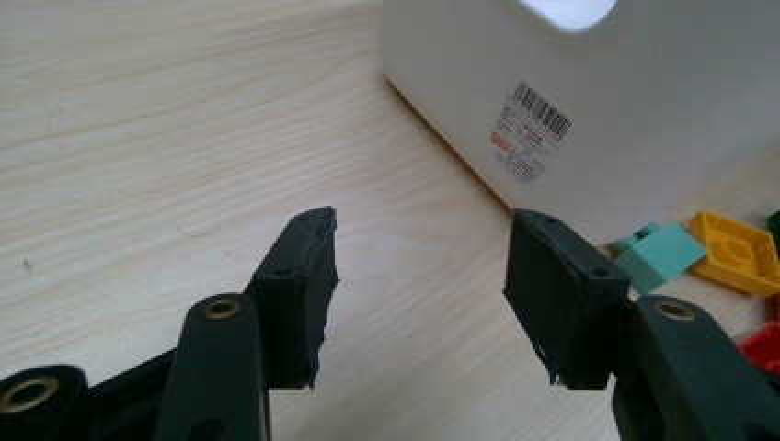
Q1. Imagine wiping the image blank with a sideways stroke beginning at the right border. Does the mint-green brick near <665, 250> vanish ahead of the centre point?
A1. yes

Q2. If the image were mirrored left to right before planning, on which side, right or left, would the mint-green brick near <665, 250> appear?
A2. left

